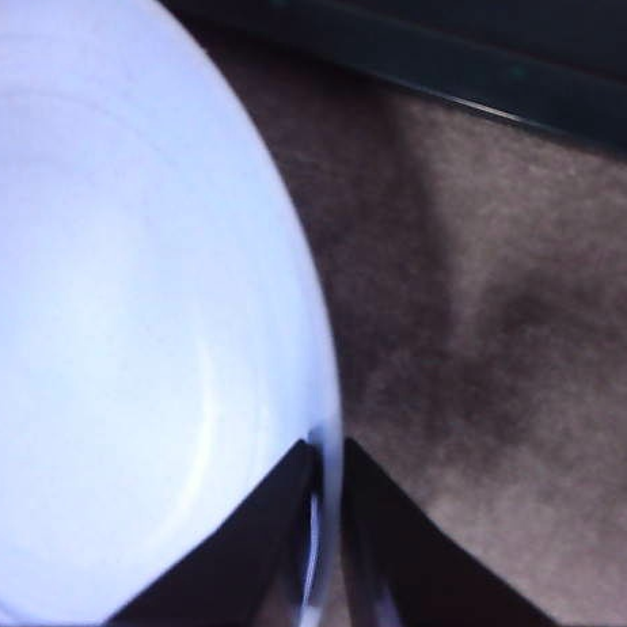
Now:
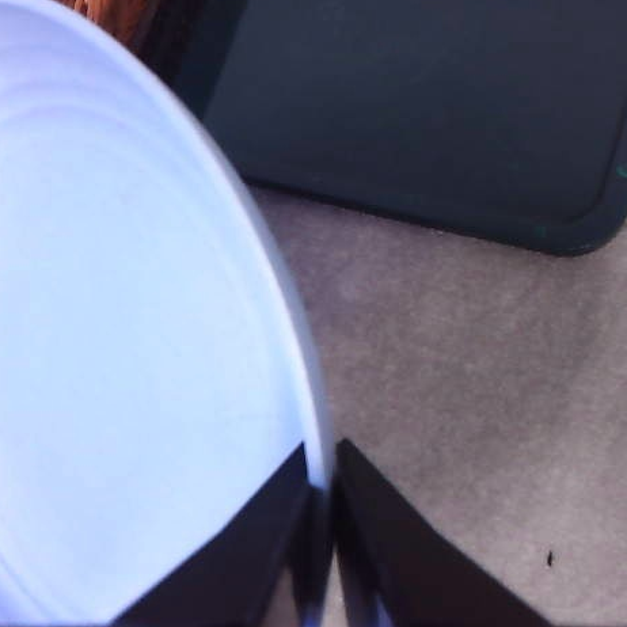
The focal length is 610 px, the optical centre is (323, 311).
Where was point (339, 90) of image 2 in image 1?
out of view
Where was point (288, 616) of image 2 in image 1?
on the gripper
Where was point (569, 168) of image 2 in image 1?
out of view
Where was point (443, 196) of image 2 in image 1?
[596, 57]
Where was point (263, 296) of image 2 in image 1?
moved
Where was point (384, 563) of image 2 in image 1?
on the gripper
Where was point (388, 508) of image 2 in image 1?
on the gripper
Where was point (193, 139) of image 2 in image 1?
moved
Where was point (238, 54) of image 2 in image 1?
out of view
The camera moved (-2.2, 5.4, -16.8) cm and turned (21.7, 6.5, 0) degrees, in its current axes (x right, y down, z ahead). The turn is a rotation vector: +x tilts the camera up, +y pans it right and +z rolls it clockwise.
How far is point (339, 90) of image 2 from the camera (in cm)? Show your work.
Same point in image 1: out of view, so can't triangulate
Depth by eye ≈ 32.0 cm
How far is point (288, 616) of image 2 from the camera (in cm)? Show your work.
Same point in image 1: it moves with the camera, so can't triangulate
Depth by eye ≈ 8.6 cm
